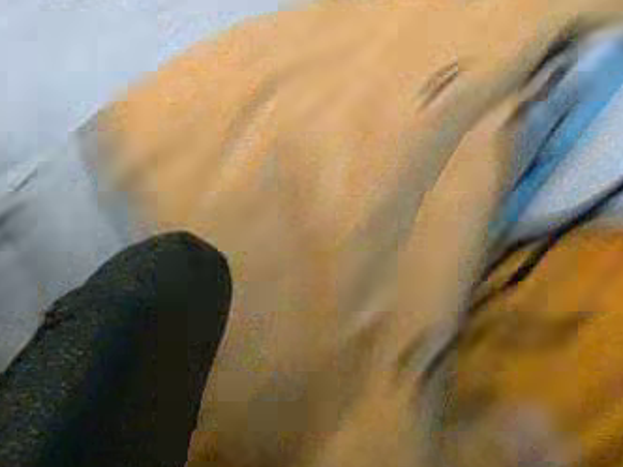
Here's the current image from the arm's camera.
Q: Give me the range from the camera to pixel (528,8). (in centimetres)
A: 39.7 centimetres
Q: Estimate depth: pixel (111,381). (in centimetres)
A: 7.2 centimetres
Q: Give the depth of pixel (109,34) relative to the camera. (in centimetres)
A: 58.7 centimetres
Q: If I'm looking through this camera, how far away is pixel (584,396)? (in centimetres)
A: 30.2 centimetres
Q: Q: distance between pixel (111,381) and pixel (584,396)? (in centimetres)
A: 26.9 centimetres
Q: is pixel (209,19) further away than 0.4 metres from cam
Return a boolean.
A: true
